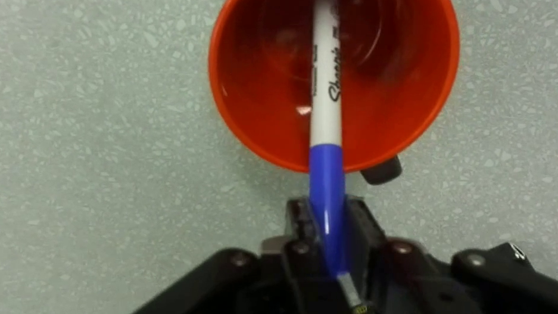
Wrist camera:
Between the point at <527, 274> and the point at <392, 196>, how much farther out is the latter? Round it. 17 centimeters.
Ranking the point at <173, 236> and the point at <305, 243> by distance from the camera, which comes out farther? The point at <173, 236>.
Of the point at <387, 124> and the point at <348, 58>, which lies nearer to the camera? The point at <387, 124>.
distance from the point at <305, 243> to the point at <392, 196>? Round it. 18 centimeters.
